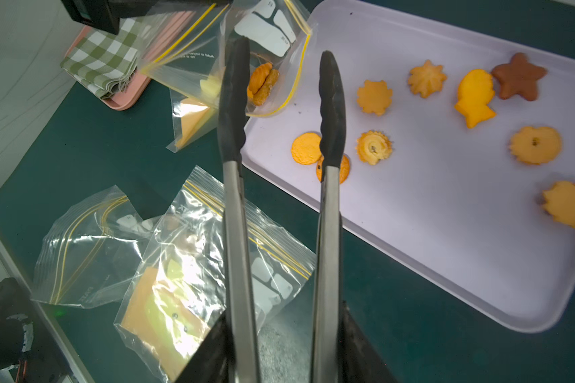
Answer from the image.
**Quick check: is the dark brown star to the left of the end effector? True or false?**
false

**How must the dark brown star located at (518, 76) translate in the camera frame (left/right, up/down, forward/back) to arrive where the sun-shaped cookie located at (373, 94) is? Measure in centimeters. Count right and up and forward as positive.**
[-14.3, -0.1, 4.3]

